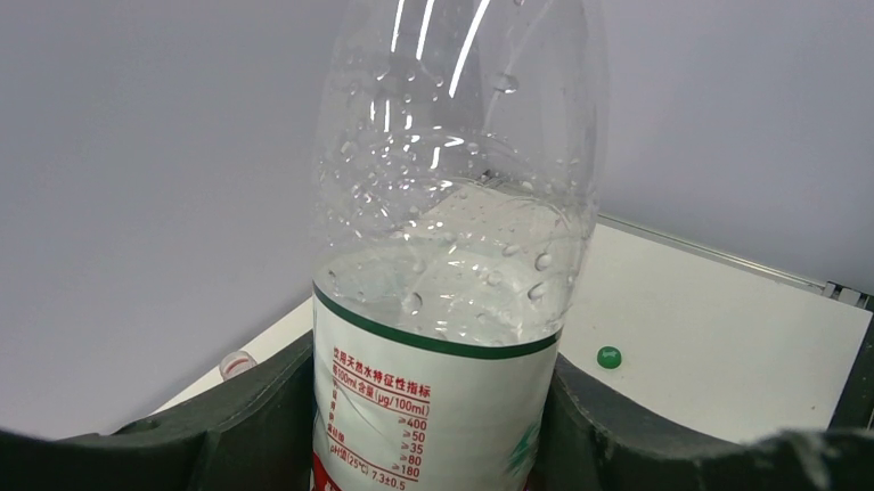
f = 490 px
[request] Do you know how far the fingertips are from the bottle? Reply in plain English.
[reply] The distance separating the bottle from the fingertips is 69 millimetres.
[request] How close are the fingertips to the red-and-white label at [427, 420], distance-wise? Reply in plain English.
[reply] The straight-line distance between the gripper tips and the red-and-white label at [427, 420] is 67 millimetres.
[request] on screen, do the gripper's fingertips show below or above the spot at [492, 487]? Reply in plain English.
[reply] The gripper's fingertips appear above the spot at [492, 487] in the image.
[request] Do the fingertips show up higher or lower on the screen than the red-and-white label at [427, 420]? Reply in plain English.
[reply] In the image, the fingertips appear higher than the red-and-white label at [427, 420].
